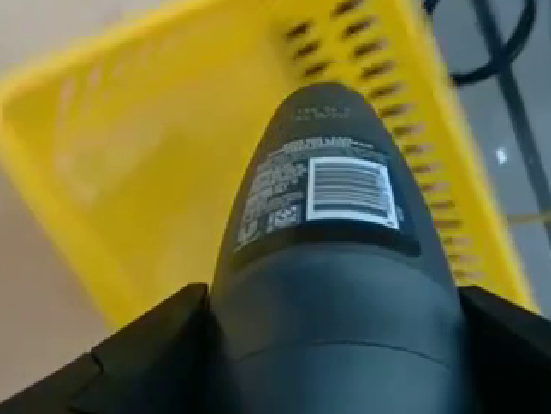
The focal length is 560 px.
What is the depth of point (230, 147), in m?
0.19
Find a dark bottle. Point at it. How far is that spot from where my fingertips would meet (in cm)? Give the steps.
Where the fingertips would meet: pixel (324, 308), depth: about 10.9 cm
Dark bottle: pixel (319, 192), depth: about 9.5 cm
Forward = object depth - fingertip depth = 9.5 - 10.9 = -1.4 cm
Right of the fingertips: about -0.2 cm
Down from the fingertips: about -2.2 cm
Straight-line distance = sqrt(forward^2 + right^2 + down^2) = sqrt((-1.4)^2 + (-0.2)^2 + (-2.2)^2) = 2.6 cm
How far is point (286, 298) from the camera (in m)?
0.08
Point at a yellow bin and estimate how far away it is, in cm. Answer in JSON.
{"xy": [149, 103], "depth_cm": 17.5}
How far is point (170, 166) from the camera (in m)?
0.18
